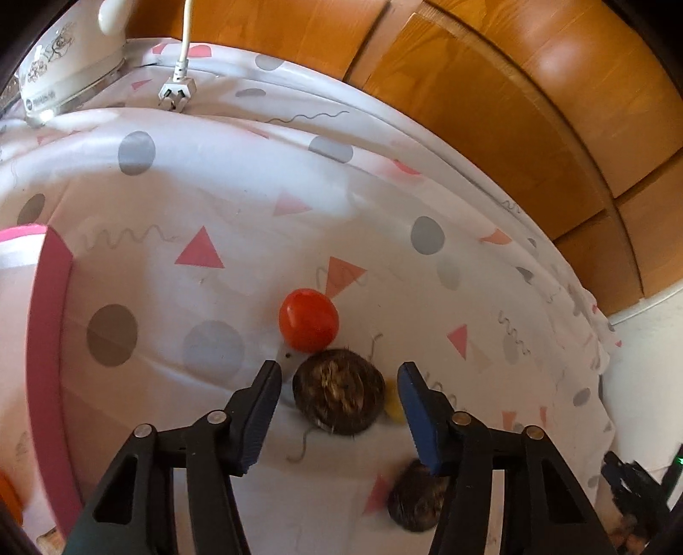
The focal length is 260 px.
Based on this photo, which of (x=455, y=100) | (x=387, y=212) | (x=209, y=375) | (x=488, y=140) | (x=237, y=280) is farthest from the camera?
(x=488, y=140)

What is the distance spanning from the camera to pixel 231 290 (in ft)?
0.416

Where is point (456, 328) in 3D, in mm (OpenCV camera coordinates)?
(90, 24, 187)

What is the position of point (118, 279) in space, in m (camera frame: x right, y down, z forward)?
(-0.114, -0.009, 0.100)

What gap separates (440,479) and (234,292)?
0.151m

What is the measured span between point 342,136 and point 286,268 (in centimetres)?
14.1

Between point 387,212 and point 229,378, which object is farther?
point 387,212

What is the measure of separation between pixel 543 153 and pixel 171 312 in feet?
1.297

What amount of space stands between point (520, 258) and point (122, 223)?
329 millimetres

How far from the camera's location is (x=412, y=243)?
0.191m

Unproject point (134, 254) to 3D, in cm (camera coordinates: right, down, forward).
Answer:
(-11.0, -2.3, 10.8)

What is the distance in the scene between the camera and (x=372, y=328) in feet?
0.513

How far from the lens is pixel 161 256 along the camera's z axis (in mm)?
115

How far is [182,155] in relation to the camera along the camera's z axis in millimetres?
126

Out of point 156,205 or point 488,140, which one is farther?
point 488,140

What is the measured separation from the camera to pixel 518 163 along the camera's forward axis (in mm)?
241

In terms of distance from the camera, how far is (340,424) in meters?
0.109

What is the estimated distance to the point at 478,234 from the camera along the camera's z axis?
20.5 cm

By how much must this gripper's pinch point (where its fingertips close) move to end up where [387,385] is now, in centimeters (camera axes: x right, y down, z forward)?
(2.7, 1.3, 0.6)

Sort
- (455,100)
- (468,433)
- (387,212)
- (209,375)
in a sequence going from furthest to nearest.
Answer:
(455,100), (387,212), (209,375), (468,433)

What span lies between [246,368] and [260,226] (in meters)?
0.081

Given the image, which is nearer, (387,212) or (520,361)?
(387,212)

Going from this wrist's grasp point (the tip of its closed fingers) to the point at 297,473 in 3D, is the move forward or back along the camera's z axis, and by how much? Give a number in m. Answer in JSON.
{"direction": "back", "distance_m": 0.023}

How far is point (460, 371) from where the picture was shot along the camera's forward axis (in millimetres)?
175

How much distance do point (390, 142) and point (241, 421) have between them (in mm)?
253

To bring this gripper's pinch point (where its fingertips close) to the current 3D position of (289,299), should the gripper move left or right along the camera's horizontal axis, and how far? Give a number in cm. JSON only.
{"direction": "left", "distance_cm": 2.3}

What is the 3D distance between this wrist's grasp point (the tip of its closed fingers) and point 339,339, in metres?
0.018
